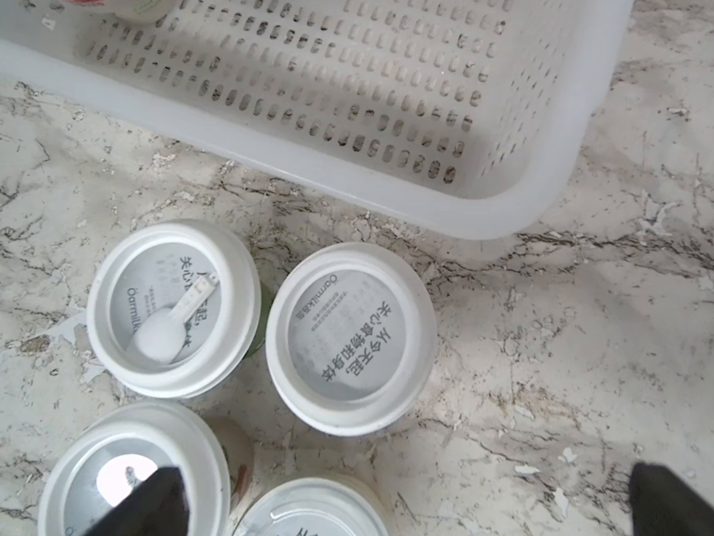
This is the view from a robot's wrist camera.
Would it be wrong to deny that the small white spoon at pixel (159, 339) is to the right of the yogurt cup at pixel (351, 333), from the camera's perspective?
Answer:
No
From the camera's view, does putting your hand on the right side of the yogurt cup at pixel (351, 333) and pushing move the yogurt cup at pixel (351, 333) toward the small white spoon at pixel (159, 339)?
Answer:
Yes
